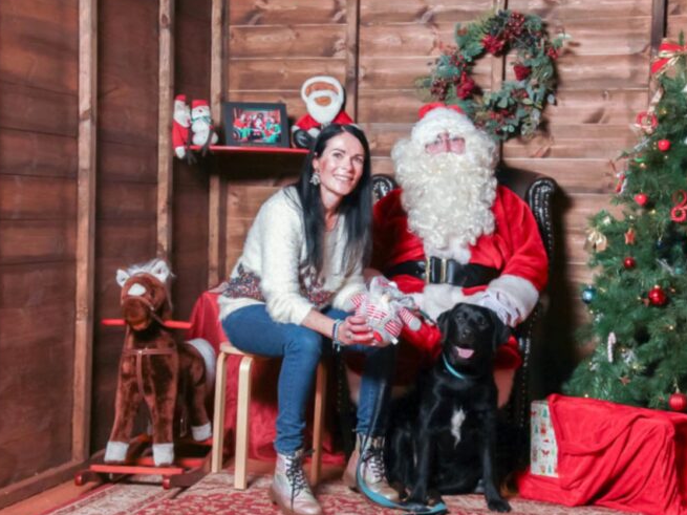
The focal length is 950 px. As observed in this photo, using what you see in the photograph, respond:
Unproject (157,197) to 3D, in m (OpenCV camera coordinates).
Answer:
(-0.81, -0.26, 4.15)

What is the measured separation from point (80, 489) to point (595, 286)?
212cm

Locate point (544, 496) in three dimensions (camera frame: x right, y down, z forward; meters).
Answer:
(0.71, 0.84, 3.35)

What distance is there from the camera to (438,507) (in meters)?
3.11

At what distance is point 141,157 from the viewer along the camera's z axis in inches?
157

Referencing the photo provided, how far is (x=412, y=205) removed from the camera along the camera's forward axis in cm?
386

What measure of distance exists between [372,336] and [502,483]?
0.91 m

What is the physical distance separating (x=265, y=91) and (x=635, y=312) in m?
2.14

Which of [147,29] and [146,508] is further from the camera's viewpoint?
[147,29]

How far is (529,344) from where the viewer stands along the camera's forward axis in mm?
3601

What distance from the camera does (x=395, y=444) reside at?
3.34 metres

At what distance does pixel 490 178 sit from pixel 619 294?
2.24 ft

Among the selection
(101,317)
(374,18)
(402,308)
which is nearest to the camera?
(402,308)

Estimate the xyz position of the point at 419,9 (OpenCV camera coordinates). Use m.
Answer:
(0.36, -1.17, 4.48)

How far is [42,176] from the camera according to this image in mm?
3336

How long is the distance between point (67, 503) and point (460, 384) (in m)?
1.38

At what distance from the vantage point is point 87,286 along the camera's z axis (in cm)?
356

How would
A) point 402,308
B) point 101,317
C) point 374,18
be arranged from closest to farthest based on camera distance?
point 402,308
point 101,317
point 374,18

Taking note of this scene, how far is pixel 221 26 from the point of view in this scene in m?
4.69

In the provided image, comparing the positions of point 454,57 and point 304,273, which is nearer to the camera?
point 304,273

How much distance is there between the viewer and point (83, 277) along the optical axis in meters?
3.55

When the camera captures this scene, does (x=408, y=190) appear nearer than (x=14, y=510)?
No

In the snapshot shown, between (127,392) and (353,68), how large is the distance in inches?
78.6
